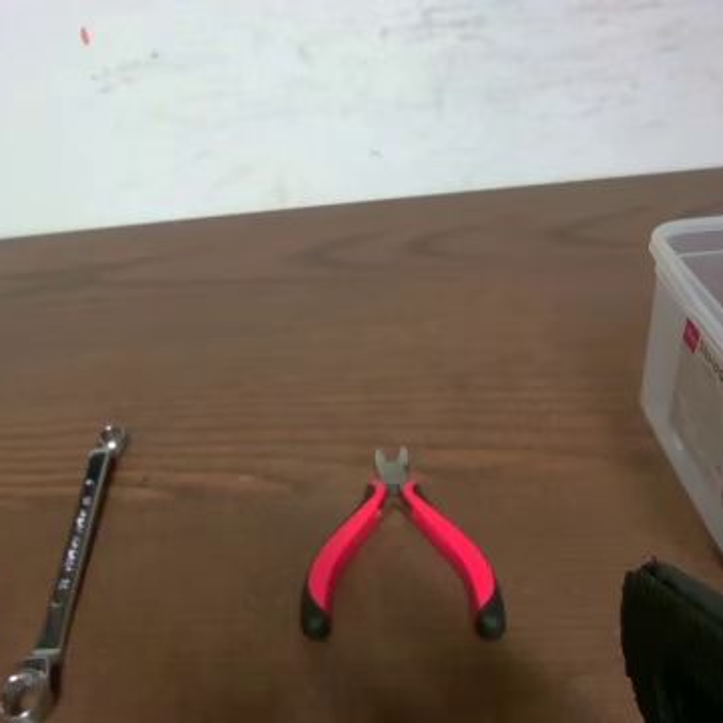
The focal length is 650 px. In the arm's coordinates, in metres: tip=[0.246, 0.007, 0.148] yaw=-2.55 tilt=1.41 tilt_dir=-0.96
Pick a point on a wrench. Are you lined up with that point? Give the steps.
Wrench: at (73, 569)
Where the gripper would land if lowered vertically: below the image
Gap right in the image ≈ -0.125 m
Gap up in the image ≈ 0.131 m
Image right, in the arm's axes = (cos(yaw), sin(yaw)) = (cos(-2.55), sin(-2.55)) = (-0.830, -0.558)
Image up, in the arm's axes = (-sin(yaw), cos(yaw)) = (0.558, -0.830)
Move = gap right * image right + gap up * image up = -0.125 * (-0.830, -0.558) + 0.131 * (0.558, -0.830) = (0.177, -0.039) m
Goal = tip + move = (0.246, 0.007) + (0.177, -0.039) = (0.423, -0.032) m
Length of the move = sqrt(0.177^2 + (-0.039)^2) = 0.181 m
Lined up (within 0.02 m)? 0.181 >= 0.02, so no
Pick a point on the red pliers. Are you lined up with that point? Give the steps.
Red pliers: at (448, 543)
Where the gripper would land if lowered vertically: below the image
Gap right in the image ≈ 0.045 m
Gap up in the image ≈ 0.124 m
Image right, in the arm's axes = (cos(yaw), sin(yaw)) = (cos(-2.55), sin(-2.55)) = (-0.830, -0.558)
Image up, in the arm's axes = (-sin(yaw), cos(yaw)) = (0.558, -0.830)
Move = gap right * image right + gap up * image up = 0.045 * (-0.830, -0.558) + 0.124 * (0.558, -0.830) = (0.032, -0.128) m
Goal = tip + move = (0.246, 0.007) + (0.032, -0.128) = (0.278, -0.121) m
Length of the move = sqrt(0.032^2 + (-0.128)^2) = 0.132 m
Lined up (within 0.02 m)? 0.132 >= 0.02, so no
